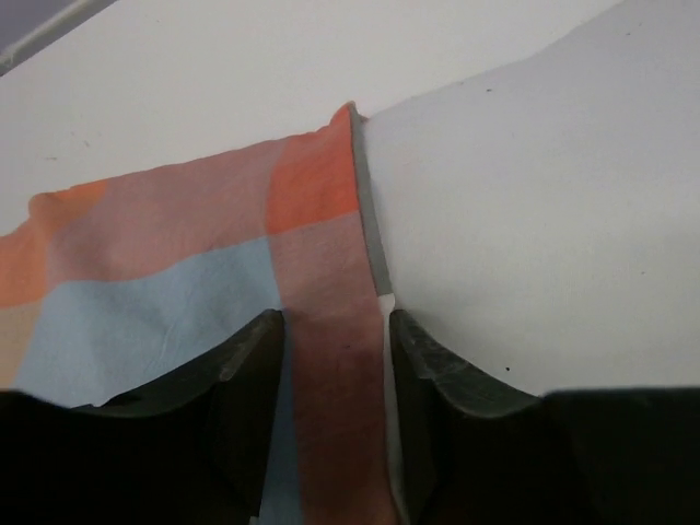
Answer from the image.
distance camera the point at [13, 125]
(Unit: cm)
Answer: 49 cm.
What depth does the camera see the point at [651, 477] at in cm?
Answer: 3 cm.
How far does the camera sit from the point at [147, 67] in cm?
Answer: 41 cm.
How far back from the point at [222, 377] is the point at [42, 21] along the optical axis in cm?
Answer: 41 cm.
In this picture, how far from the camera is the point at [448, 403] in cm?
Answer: 7 cm.
